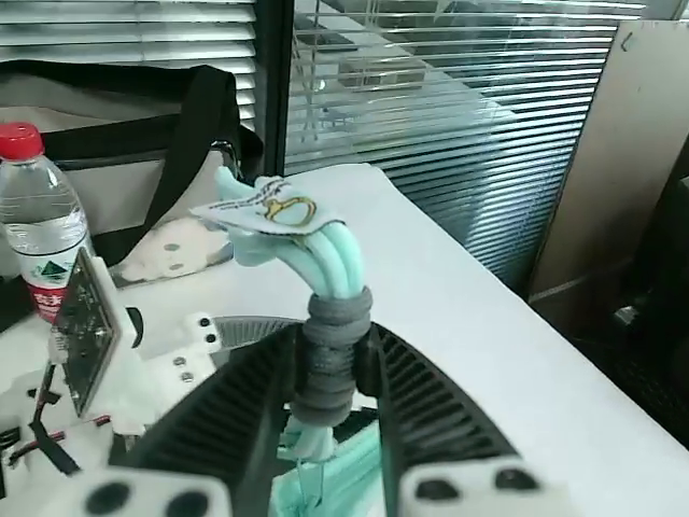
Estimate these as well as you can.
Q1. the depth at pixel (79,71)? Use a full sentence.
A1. The distance between the lens and pixel (79,71) is 51.6 cm.

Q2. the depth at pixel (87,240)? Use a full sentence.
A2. The distance between the lens and pixel (87,240) is 45.2 cm.

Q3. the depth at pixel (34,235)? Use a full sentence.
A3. The distance between the lens and pixel (34,235) is 41.1 cm.

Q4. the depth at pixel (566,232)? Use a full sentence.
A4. The distance between the lens and pixel (566,232) is 122.8 cm.

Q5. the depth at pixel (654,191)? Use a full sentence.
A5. The distance between the lens and pixel (654,191) is 132.1 cm.

